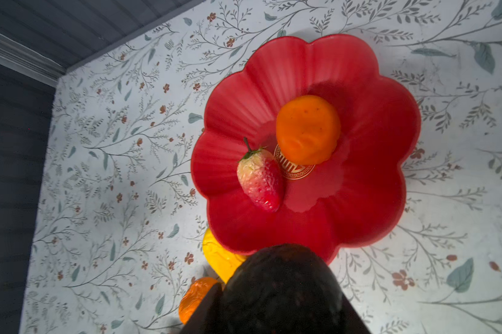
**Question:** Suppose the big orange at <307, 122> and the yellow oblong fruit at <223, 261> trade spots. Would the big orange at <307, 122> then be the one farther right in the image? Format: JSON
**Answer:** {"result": "no"}

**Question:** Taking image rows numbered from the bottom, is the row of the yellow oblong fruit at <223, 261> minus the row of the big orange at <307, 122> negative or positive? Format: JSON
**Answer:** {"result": "negative"}

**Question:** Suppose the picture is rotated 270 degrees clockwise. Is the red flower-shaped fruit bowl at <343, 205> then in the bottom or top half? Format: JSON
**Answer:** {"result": "top"}

